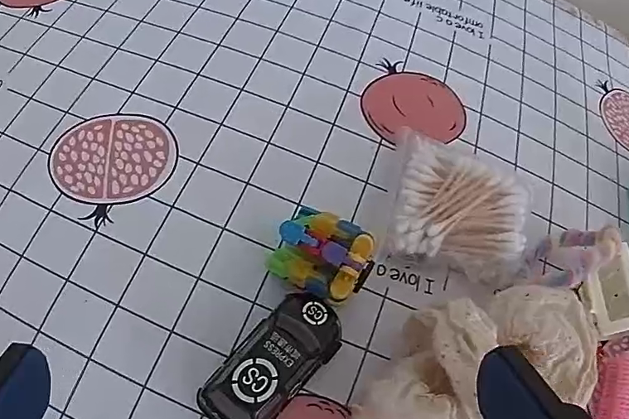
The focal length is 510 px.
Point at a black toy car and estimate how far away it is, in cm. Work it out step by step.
Position in the image: (297, 339)
Edge pixels: (243, 339), (299, 390)
Size in the image = √((299 − 243)² + (390 − 339)²) = 76 px
Real size ≈ 3.2 cm
Distance from the camera = focal length × real size ÷ size in the image = 510 × 3.2 ÷ 76 = 21.5 cm
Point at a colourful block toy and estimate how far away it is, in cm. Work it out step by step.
Position in the image: (325, 257)
Edge pixels: (279, 236), (367, 273)
Size in the image = √((367 − 279)² + (273 − 236)²) = 95 px
Real size ≈ 4.2 cm
Distance from the camera = focal length × real size ÷ size in the image = 510 × 4.2 ÷ 95 = 22.5 cm
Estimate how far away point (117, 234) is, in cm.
25.3
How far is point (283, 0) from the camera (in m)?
0.348
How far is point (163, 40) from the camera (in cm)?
32.0
